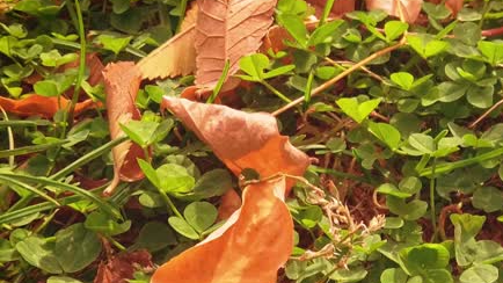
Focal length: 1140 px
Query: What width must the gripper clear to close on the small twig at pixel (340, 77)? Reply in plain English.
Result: I'd estimate 0.2 centimeters.
